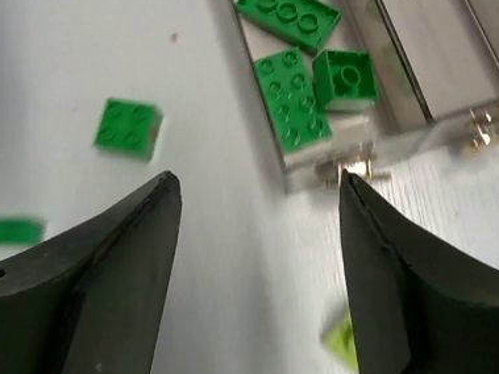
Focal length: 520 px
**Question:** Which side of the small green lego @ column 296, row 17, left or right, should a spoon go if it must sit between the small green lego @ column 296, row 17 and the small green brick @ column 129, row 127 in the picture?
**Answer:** left

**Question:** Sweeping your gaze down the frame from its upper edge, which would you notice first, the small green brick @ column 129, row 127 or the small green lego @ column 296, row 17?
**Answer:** the small green lego

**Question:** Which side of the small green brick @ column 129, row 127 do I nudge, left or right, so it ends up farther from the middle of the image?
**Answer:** right

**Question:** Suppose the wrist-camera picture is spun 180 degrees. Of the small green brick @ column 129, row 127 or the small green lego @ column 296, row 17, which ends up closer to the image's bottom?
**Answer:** the small green lego

